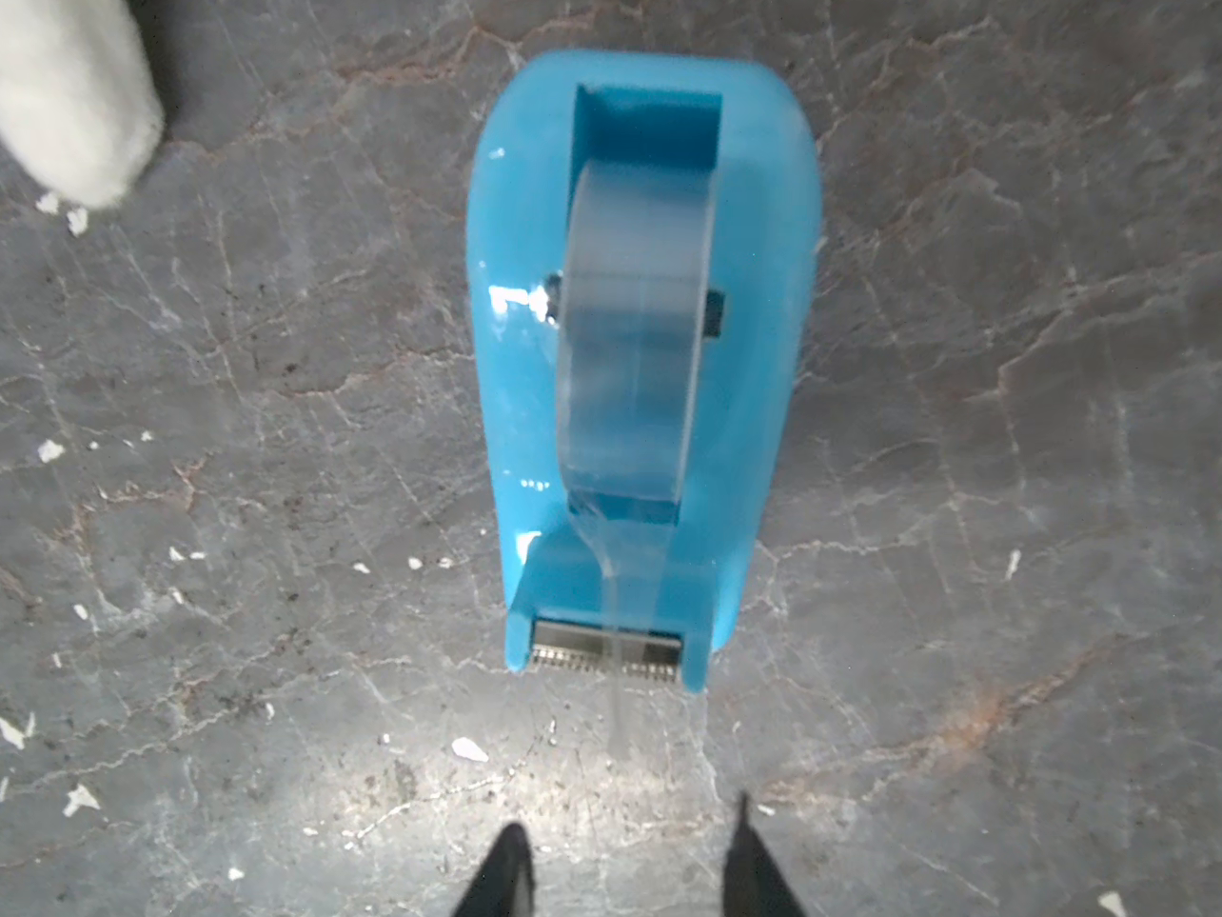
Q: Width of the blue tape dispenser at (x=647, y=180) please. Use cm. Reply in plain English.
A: To fit around the blue tape dispenser at (x=647, y=180), the fingers should spread 5.2 cm.
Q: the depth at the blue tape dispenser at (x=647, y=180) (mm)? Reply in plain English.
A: The estimated depth of the blue tape dispenser at (x=647, y=180) from the camera is 91 mm.
